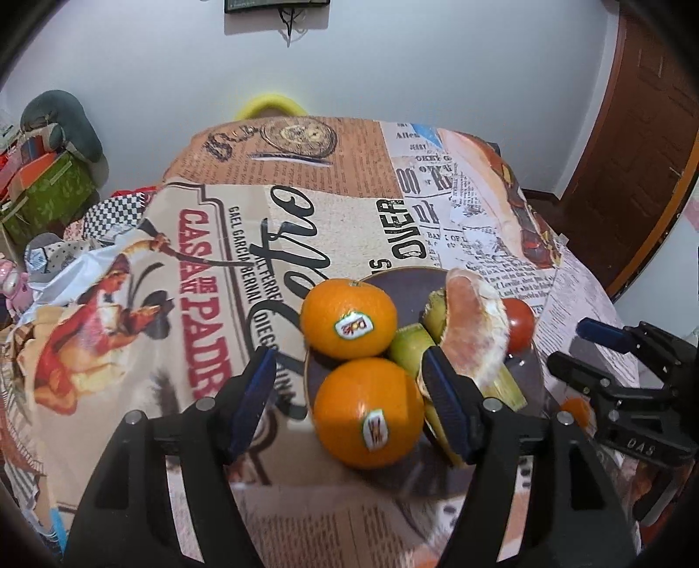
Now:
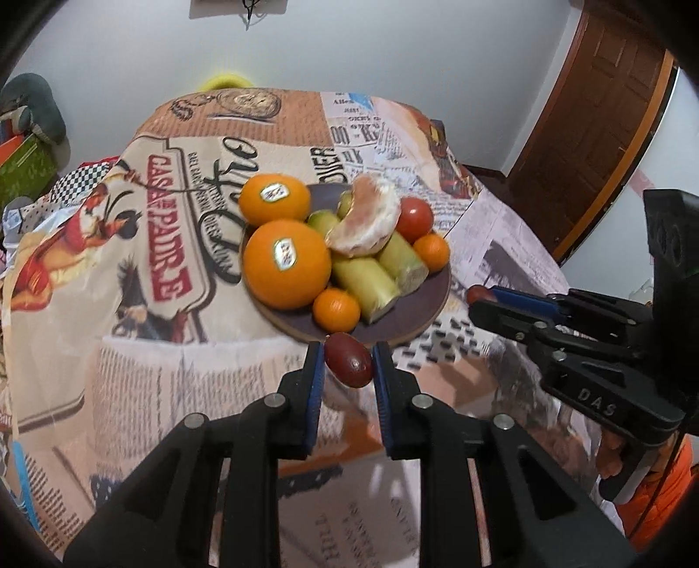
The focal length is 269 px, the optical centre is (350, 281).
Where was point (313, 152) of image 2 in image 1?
[380, 206]
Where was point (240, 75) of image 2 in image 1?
[283, 95]
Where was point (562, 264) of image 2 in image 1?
[616, 300]
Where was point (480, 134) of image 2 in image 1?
[534, 156]
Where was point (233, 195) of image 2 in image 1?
[288, 277]
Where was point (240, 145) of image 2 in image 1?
[293, 197]
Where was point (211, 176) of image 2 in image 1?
[258, 243]
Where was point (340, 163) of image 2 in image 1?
[413, 224]
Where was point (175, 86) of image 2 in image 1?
[216, 106]
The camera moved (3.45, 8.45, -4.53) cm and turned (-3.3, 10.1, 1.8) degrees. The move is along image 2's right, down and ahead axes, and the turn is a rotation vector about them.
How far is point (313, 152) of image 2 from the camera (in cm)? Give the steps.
Same point in image 1: (380, 206)
Lens distortion: too large to triangulate
Depth: about 39.4 cm
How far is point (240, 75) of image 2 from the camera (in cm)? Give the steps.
Same point in image 1: (283, 95)
Lens distortion: too large to triangulate
Depth: about 84.7 cm
